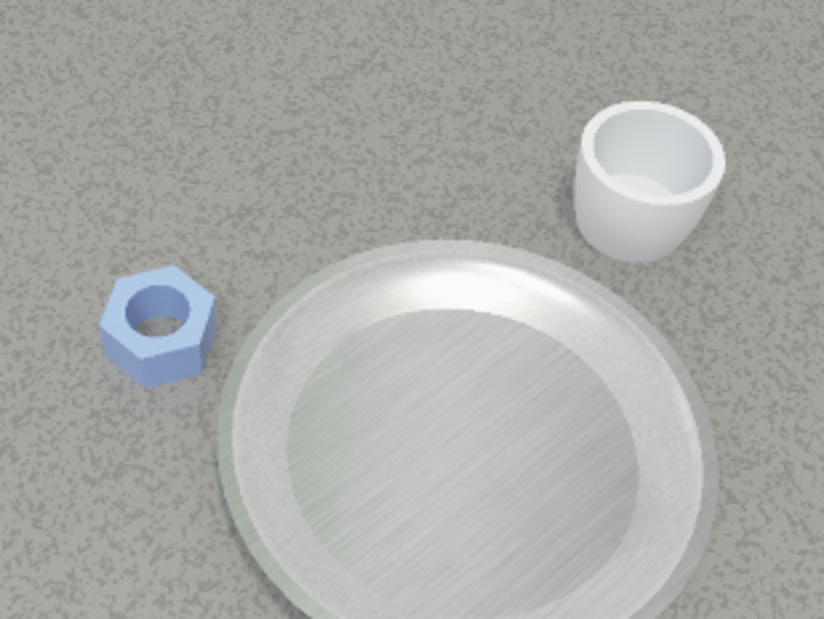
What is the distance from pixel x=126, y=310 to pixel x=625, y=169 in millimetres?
183 mm
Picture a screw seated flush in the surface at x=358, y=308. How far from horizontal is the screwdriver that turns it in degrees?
67 deg
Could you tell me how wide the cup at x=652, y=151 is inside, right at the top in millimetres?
39 mm
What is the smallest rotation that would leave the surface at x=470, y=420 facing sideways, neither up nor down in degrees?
90 deg
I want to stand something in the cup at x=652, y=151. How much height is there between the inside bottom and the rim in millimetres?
30 mm
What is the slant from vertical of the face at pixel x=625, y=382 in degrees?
69 deg
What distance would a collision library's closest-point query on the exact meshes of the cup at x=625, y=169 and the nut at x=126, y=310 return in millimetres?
128 mm
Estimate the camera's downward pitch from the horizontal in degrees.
54 deg
